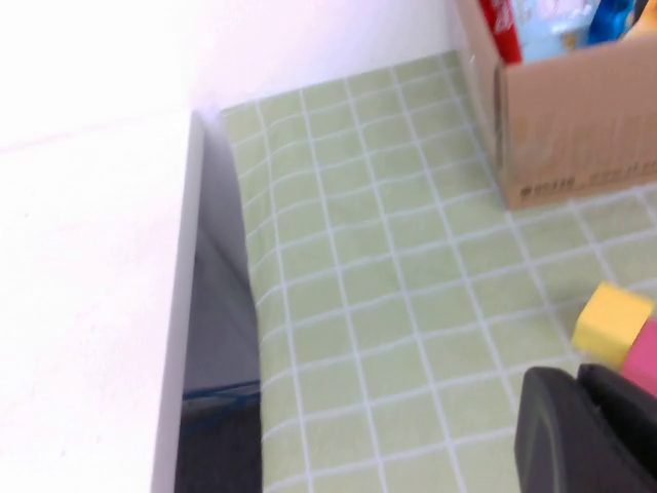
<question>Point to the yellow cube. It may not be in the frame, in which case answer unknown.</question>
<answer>column 611, row 324</answer>
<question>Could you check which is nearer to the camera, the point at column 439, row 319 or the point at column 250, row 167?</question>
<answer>point at column 439, row 319</answer>
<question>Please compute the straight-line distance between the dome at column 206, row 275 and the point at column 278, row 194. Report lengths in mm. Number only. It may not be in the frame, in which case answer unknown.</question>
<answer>unknown</answer>
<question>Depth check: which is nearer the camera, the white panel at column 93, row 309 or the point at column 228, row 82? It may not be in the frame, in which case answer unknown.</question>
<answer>white panel at column 93, row 309</answer>
